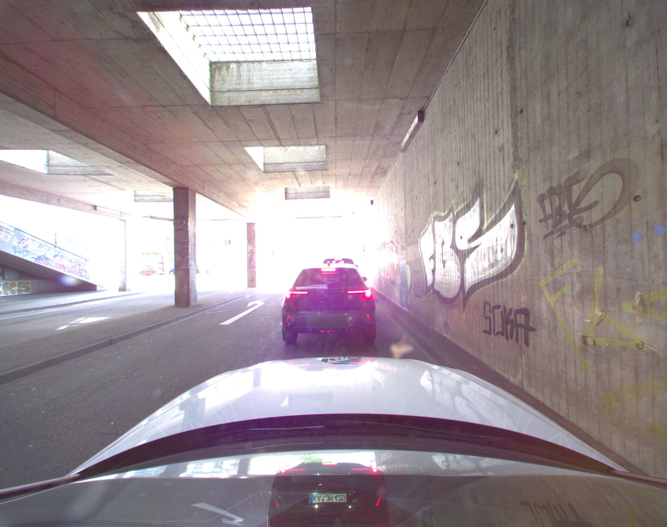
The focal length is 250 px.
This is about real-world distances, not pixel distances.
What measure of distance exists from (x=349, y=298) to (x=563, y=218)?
9.99ft

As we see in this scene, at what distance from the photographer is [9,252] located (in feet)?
37.5

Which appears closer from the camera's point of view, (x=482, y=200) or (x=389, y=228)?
(x=482, y=200)

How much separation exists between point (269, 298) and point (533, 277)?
33.6 ft

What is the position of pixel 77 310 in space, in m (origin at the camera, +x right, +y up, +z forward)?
(-9.53, -1.77, 9.13)

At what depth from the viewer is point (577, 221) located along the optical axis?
214 cm

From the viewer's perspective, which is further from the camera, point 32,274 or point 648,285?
point 32,274

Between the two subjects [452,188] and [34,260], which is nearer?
[452,188]

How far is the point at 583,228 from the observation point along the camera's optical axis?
2078mm

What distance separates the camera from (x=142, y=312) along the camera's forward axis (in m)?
7.63

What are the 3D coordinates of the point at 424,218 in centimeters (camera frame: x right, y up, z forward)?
(199, 99, 575)

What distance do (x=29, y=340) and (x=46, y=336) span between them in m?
0.53

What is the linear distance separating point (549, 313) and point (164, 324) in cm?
764

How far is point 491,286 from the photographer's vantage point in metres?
3.32

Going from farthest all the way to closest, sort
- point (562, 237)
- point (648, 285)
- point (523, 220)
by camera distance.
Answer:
point (523, 220), point (562, 237), point (648, 285)

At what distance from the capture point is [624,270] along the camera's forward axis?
1.79m

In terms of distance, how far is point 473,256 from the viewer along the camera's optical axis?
12.3 feet

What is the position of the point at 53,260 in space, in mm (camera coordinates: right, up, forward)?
(-15061, 63, 13201)

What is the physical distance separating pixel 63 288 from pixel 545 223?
22943mm

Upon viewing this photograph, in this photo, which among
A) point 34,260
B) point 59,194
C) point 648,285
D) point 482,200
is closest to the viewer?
point 648,285

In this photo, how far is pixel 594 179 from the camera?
1975 mm

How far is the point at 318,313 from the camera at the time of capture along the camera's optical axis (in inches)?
175

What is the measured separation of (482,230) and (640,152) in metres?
1.85
